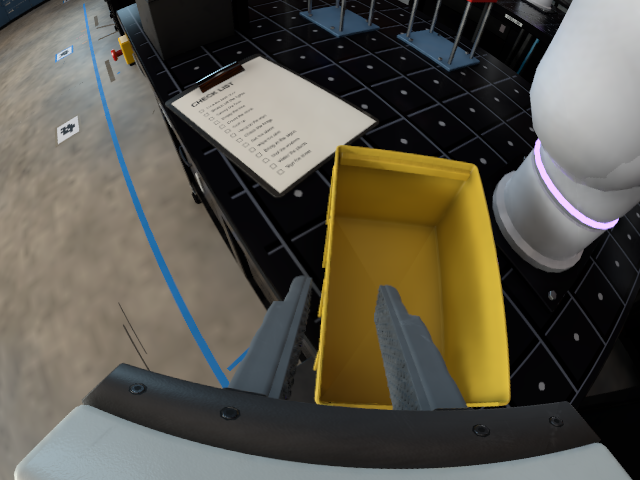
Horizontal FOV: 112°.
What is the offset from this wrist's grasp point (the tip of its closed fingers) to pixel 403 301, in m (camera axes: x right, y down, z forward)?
(0.081, 0.034, 0.160)

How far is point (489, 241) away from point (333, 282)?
0.177 metres

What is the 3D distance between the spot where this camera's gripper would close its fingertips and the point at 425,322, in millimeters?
191

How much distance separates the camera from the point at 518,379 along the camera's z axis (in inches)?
12.72

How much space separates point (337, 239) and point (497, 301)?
0.677 feet

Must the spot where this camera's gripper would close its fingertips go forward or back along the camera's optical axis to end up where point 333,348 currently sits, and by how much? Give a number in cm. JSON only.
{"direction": "forward", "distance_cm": 13.1}

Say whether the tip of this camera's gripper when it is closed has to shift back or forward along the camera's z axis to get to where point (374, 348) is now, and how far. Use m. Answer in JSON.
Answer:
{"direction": "forward", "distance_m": 0.133}

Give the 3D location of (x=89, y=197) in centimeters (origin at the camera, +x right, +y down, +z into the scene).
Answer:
(-136.5, -25.2, 160.4)

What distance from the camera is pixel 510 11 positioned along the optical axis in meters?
0.949

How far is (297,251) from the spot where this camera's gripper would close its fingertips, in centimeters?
19.5

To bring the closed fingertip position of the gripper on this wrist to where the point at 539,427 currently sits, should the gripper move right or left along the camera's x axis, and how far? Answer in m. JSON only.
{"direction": "right", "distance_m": 0.040}

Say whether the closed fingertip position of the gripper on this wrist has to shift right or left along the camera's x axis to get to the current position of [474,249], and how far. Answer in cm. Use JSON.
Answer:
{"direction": "right", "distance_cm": 13.8}

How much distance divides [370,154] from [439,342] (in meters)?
0.219

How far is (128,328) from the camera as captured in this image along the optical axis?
127.7 centimetres

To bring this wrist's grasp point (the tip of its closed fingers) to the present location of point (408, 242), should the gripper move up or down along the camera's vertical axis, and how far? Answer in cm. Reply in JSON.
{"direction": "up", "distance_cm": 3.4}

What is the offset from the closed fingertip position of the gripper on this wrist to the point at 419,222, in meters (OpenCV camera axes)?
(0.113, -0.060, 0.206)

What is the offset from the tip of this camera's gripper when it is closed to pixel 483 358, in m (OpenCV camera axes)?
(0.129, 0.067, 0.048)

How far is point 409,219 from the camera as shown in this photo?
407 mm

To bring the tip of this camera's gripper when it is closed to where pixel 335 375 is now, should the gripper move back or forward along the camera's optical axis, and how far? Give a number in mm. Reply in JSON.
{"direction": "forward", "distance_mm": 118}

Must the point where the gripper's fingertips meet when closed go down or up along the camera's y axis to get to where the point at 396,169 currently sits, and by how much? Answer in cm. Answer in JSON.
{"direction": "up", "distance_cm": 10.8}
